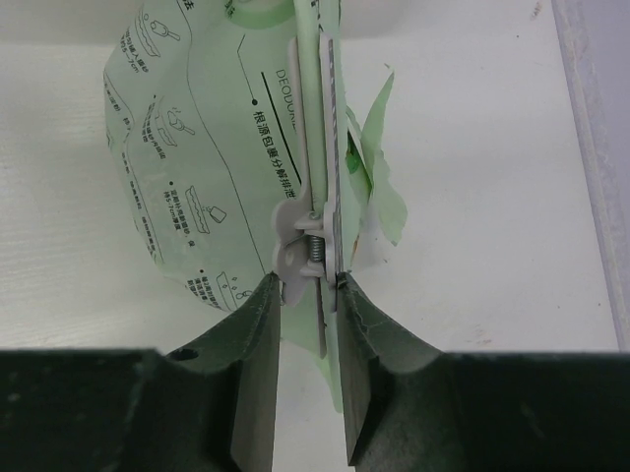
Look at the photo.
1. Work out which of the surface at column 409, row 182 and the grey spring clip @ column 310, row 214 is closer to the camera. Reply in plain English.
The grey spring clip @ column 310, row 214.
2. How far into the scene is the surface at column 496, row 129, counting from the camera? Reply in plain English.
Its depth is about 44.4 cm.
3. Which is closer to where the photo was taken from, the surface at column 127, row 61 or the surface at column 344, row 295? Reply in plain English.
Should be the surface at column 344, row 295.
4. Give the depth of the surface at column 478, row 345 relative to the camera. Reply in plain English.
Approximately 40.8 cm.
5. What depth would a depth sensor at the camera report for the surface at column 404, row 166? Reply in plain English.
38.5 cm from the camera.
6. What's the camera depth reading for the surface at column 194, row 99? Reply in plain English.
I'd estimate 16.4 cm.
